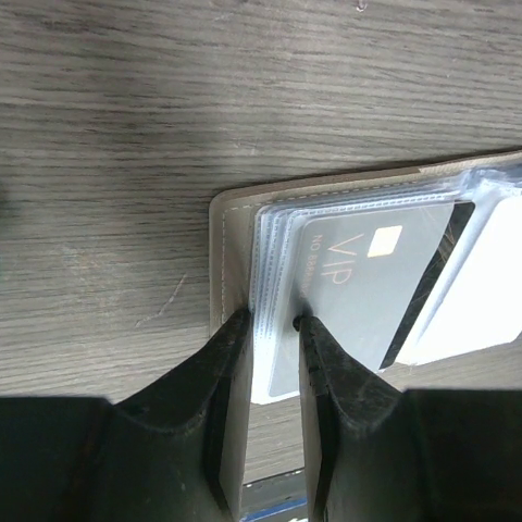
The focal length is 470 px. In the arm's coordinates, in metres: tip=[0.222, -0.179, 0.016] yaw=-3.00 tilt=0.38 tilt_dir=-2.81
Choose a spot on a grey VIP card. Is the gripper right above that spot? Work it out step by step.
Grey VIP card: pixel (365, 250)
Spot straight below the gripper: (272, 320)
Error right in the image ≈ 0.028 m
Error up in the image ≈ 0.025 m
Image right, in the arm's axes = (cos(yaw), sin(yaw)) = (cos(-3.00), sin(-3.00)) = (-0.990, -0.141)
Image up, in the arm's axes = (-sin(yaw), cos(yaw)) = (0.141, -0.990)
Move = error right × image right + error up × image up = 0.028 × (-0.990, -0.141) + 0.025 × (0.141, -0.990) = (-0.024, -0.029) m
New position = tip + move = (0.222, -0.179) + (-0.024, -0.029) = (0.198, -0.208) m
Length of the move = √((-0.024)² + (-0.029)²) = 0.038 m
Lined up (within 0.02 m)? 0.038 ≥ 0.02, so no
